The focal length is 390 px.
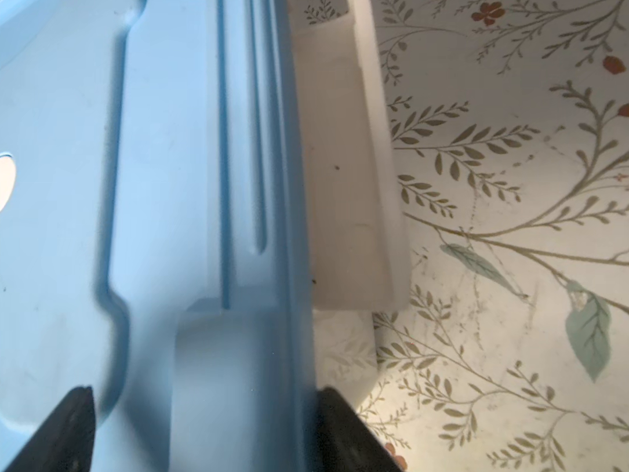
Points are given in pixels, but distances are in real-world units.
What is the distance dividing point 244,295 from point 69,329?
2.41 inches

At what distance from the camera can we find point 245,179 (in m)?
0.09

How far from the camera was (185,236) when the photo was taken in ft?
0.31

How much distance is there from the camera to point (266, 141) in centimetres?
9.1

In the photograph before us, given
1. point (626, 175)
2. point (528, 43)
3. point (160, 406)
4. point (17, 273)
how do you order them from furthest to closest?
point (528, 43), point (626, 175), point (17, 273), point (160, 406)

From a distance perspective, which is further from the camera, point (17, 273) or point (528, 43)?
point (528, 43)

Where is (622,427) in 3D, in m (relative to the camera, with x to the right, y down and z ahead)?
(0.125, 0.074, 0.222)

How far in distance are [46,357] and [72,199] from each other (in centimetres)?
4.6

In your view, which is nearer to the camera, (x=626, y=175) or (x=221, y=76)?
(x=221, y=76)

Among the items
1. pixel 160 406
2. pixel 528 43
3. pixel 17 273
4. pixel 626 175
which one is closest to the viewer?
pixel 160 406

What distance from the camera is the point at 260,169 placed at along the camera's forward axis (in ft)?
0.29

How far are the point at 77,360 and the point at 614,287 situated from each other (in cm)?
23.4

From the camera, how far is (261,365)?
0.251ft

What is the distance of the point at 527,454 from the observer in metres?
0.23

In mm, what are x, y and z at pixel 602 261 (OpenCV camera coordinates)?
(128, 8, 230)

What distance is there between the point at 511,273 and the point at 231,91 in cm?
19.3

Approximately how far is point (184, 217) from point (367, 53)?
0.07m

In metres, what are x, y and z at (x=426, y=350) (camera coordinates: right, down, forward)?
(0.057, 0.058, 0.252)

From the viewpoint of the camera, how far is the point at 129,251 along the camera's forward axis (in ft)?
0.33

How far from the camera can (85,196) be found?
110mm

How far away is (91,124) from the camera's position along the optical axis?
0.12 metres

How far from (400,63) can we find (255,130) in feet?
0.70

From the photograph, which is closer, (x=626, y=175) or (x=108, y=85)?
(x=108, y=85)
